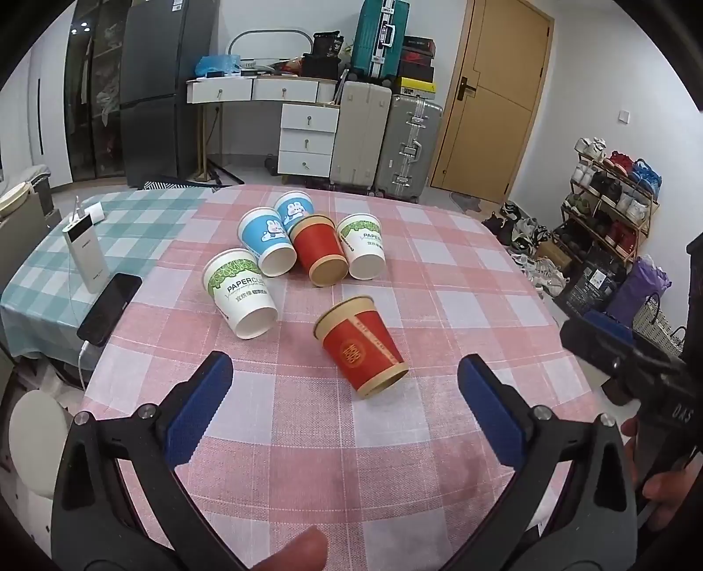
please estimate depth for the spot at x=563, y=299
Give it in cm. Just the number. 120
please estimate depth for the spot at x=404, y=228
Give it in cm. Just the number. 55
From the spot at x=293, y=139, how far is the spot at x=404, y=228? Give it in cm. Just the number. 132
quick q: the spot at x=336, y=201 farther from cam than the spot at x=386, y=128? (yes/no) No
The spot at x=367, y=80 is it farther from camera than the spot at x=496, y=399? (yes/no) Yes
